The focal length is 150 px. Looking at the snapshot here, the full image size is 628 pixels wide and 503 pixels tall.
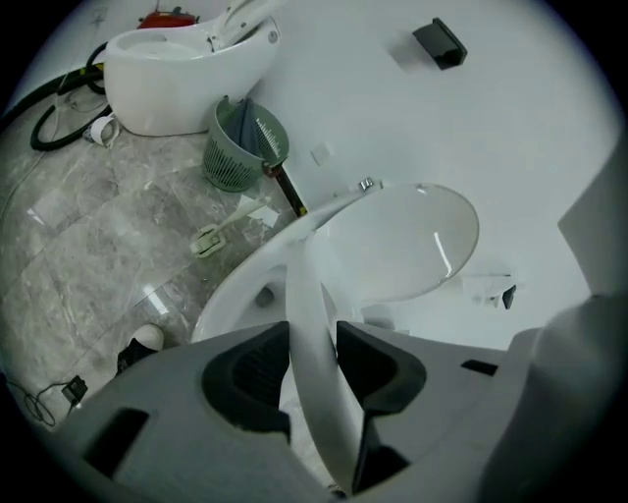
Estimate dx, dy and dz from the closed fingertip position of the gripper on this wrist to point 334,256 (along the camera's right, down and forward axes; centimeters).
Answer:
(5.3, -3.5, 33.0)

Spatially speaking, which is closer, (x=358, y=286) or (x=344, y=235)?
(x=344, y=235)

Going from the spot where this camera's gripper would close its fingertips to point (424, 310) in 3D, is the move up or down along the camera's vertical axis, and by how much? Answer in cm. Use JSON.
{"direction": "down", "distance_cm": 34.8}

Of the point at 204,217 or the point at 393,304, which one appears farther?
the point at 393,304

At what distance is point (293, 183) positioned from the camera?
0.862 meters

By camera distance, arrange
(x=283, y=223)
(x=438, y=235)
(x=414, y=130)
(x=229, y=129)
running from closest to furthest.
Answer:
1. (x=438, y=235)
2. (x=414, y=130)
3. (x=229, y=129)
4. (x=283, y=223)

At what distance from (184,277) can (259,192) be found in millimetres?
584

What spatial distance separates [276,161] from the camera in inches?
22.93

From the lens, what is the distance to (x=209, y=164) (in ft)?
1.655

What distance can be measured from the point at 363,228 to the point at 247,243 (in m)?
0.558

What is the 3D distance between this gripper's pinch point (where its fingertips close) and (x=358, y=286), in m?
0.396

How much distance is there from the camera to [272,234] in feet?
2.668

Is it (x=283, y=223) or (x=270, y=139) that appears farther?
(x=283, y=223)

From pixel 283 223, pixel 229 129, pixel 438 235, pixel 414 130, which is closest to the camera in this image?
pixel 438 235

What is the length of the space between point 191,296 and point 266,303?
0.310m

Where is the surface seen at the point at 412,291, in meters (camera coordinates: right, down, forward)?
(0.314, 0.129, 0.412)

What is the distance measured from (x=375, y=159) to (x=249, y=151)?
628 mm

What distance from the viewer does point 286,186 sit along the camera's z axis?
2.944 feet

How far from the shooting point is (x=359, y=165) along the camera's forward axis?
626 mm

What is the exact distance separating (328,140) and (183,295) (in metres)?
0.942

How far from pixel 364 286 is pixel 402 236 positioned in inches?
7.96

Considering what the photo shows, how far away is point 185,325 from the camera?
0.436 m

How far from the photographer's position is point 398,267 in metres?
0.405

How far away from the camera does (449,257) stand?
33.2 centimetres

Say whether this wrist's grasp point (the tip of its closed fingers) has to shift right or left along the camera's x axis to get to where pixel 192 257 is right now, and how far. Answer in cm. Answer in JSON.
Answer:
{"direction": "left", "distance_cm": 50.5}

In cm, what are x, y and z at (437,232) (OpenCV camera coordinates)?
(32.6, -4.9, 32.4)

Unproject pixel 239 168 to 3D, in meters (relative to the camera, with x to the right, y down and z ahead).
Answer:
(-0.286, -0.319, 0.496)
